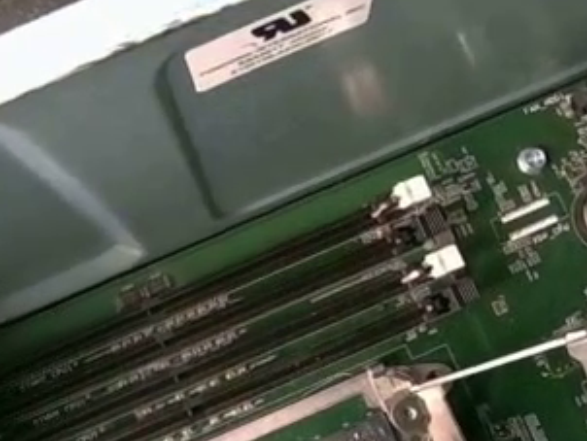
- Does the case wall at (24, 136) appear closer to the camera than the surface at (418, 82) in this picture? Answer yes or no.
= yes
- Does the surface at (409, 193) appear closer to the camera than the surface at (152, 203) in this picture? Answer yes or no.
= no
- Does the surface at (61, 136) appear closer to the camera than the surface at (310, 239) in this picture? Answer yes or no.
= yes
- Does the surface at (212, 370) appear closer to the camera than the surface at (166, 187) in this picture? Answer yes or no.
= no
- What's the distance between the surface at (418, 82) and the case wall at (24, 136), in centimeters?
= 9.2
